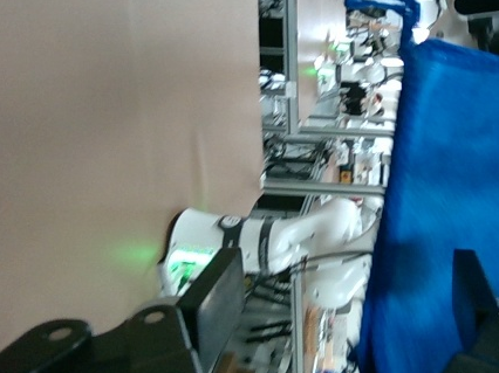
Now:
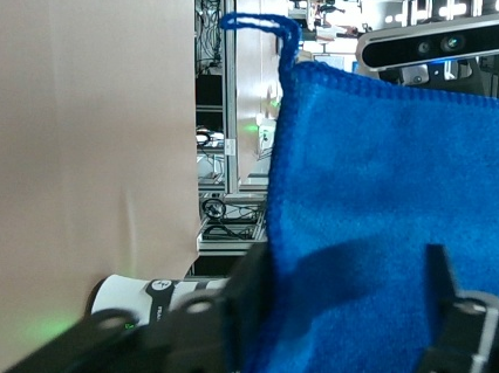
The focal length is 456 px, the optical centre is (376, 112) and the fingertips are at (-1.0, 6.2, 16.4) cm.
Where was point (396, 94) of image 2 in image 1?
out of view
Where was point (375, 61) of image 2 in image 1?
[466, 9]
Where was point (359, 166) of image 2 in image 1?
[473, 142]
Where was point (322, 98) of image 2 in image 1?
[440, 75]
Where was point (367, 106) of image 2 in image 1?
[480, 82]
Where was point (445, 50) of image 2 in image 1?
out of view
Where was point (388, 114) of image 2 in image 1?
out of view
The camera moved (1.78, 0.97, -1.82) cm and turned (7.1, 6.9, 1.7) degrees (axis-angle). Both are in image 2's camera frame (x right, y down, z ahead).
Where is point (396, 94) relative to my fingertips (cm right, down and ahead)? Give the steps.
In image 1: out of view, so can't triangulate
Depth ≈ 17.7 cm
Right of the camera = (x - centre x) * depth / focal length = (396 - 376) * 17.7 / 456 = 0.8 cm
Down from the camera = (y - centre y) * depth / focal length = (94 - 112) * 17.7 / 456 = -0.7 cm
Offset = (right, down, depth) - fingertips = (0.8, -0.7, 17.7) - (-1.0, 6.2, 16.4) = (1.8, -6.9, 1.3) cm
Would the fingertips close on that exact spot? no
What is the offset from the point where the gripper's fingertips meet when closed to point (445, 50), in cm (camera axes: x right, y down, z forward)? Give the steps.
In image 1: out of view, so can't triangulate
Depth ≈ 29.2 cm
Right of the camera = (x - centre x) * depth / focal length = (445 - 376) * 29.2 / 456 = 4.4 cm
Down from the camera = (y - centre y) * depth / focal length = (50 - 112) * 29.2 / 456 = -4.0 cm
Offset = (right, down, depth) - fingertips = (4.4, -4.0, 29.2) - (-1.0, 6.2, 16.4) = (5.4, -10.2, 12.8) cm
Would the fingertips close on that exact spot? no
